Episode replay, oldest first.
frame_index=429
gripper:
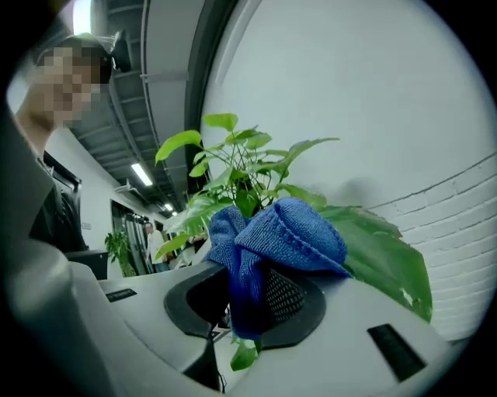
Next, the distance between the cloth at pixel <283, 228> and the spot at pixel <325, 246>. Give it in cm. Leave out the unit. 3.4
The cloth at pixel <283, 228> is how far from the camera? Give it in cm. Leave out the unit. 7.9
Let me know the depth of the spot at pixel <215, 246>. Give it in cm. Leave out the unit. 9.2
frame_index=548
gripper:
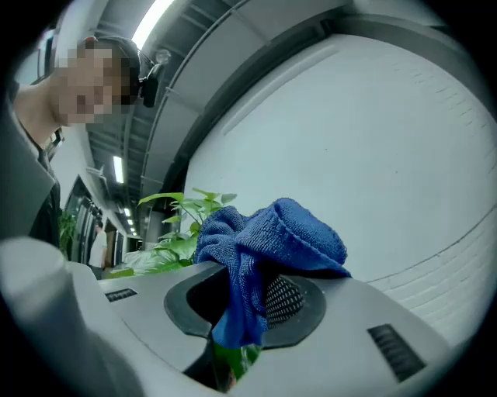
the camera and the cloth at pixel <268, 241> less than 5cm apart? No.
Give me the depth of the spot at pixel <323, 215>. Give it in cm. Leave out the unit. 49.6
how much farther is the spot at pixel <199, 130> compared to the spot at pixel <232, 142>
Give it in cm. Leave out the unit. 77.5
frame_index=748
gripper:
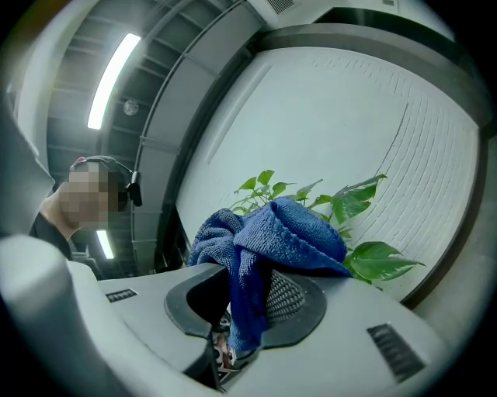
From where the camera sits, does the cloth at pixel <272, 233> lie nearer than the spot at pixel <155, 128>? Yes.
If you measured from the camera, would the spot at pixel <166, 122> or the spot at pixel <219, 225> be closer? spot at pixel <219, 225>
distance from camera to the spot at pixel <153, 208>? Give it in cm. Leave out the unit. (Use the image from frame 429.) 472.8
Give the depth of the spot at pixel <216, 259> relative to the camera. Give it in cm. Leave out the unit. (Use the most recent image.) 8.4
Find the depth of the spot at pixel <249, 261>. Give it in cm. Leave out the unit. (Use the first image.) 8.1
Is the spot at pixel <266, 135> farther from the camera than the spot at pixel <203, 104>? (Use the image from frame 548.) No.
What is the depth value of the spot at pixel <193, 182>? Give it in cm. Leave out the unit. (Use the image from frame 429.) 413.4
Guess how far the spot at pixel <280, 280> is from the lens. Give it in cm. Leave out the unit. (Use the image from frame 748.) 7.0
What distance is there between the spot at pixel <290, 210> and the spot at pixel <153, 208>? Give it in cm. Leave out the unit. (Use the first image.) 654.3
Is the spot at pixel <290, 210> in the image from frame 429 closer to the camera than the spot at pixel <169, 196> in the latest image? Yes.
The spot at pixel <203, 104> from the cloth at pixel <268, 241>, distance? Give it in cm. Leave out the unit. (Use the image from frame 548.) 202.7
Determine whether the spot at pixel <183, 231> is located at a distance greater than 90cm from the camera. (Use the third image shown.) Yes.
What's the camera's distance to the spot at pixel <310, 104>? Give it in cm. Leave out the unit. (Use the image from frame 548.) 66.7
